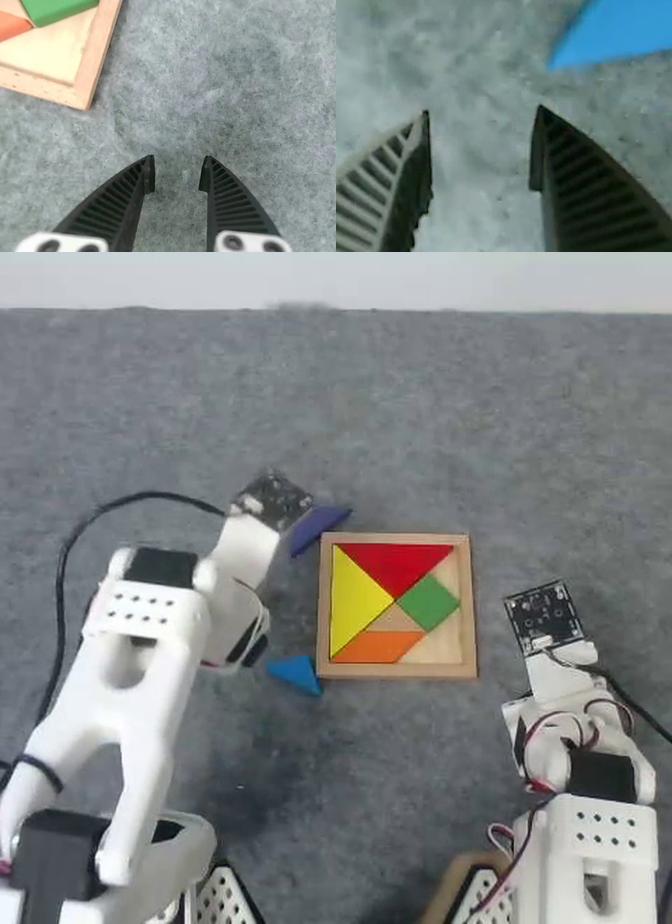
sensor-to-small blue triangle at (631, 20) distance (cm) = 14
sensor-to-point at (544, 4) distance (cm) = 15
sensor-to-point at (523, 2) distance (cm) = 15
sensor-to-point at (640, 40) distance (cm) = 14
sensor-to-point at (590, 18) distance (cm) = 14
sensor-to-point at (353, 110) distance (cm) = 17
